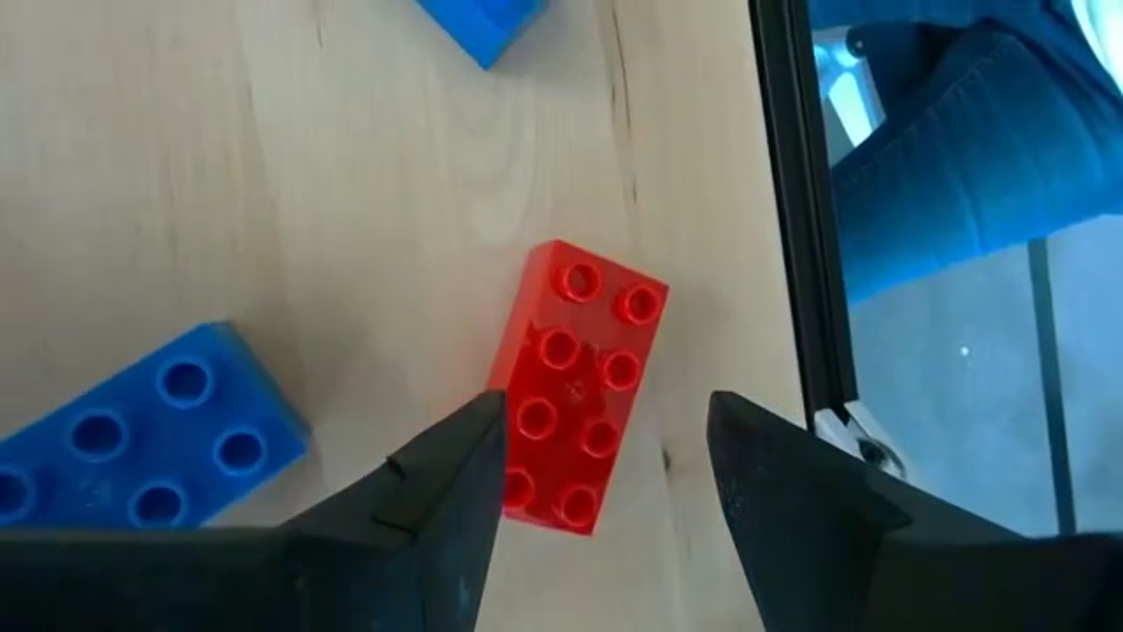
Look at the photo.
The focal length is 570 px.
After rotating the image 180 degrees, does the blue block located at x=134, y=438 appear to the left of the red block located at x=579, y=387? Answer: No.
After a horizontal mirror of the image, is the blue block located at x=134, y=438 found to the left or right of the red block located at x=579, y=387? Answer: Right.
